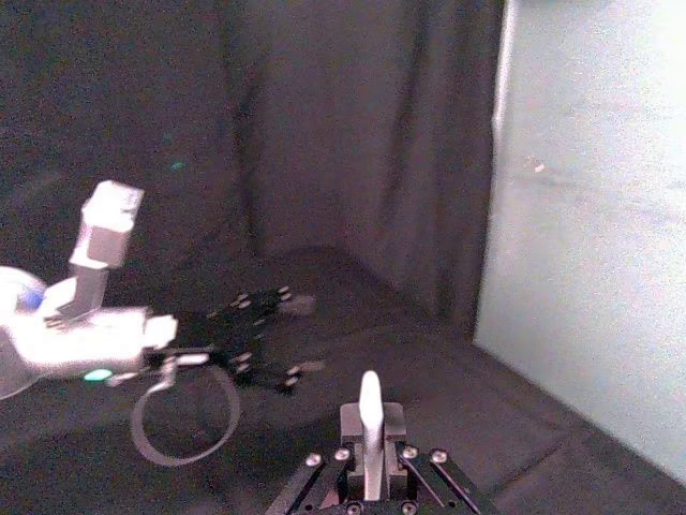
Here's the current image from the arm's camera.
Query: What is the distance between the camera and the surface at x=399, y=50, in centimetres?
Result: 76.8 cm
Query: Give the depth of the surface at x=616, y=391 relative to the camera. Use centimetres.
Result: 72.5 cm
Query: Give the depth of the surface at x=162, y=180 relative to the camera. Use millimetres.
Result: 746 mm
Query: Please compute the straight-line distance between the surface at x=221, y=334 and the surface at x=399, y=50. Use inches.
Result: 24.8 in
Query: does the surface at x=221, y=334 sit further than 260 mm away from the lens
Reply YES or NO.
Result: YES
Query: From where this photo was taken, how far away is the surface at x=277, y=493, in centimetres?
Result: 36.8 cm
